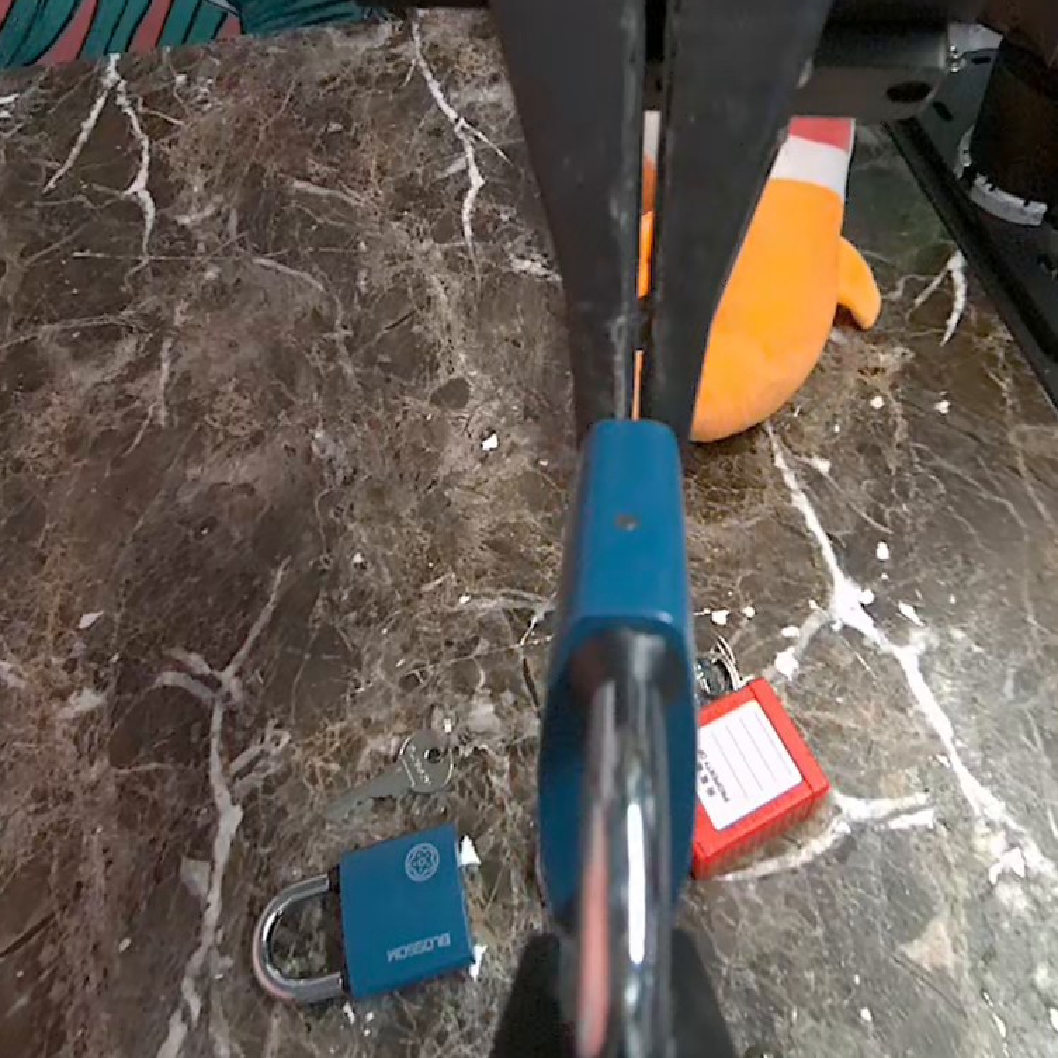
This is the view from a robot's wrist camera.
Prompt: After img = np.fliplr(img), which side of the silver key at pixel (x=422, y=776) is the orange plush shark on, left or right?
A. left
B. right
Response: A

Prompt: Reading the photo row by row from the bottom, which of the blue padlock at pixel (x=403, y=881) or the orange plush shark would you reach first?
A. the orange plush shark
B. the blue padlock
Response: B

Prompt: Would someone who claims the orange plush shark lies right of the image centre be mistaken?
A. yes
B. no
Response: B

